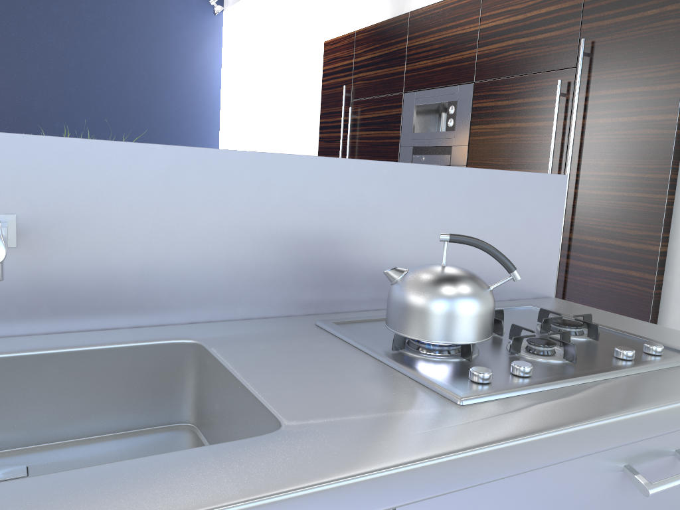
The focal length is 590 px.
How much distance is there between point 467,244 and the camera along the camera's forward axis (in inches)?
46.9

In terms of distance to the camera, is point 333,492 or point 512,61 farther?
point 512,61

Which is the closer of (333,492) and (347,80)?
(333,492)

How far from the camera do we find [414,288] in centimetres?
114

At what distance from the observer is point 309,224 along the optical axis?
143 cm

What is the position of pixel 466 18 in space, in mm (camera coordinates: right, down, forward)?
(840, -1572, 3910)

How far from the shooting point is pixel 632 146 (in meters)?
2.89

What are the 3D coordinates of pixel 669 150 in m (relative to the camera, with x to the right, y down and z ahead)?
(1.52, -0.48, 2.72)

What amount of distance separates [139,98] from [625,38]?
5814mm

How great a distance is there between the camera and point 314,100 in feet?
19.7

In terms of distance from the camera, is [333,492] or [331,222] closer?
[333,492]

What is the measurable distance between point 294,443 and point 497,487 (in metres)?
0.31

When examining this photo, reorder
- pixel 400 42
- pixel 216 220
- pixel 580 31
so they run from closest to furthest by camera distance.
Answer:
pixel 216 220 < pixel 580 31 < pixel 400 42

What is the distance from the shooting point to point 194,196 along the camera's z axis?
128cm

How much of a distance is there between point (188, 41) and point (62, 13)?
143 cm

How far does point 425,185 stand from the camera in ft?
5.19

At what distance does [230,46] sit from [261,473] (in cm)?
797

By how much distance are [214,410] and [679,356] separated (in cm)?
97

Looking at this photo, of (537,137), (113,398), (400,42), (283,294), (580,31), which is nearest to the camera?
(113,398)

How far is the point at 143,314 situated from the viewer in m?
1.27

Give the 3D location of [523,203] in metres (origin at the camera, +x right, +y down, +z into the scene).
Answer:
(0.55, -0.15, 1.77)

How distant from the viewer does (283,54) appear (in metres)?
6.65

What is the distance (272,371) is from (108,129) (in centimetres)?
680
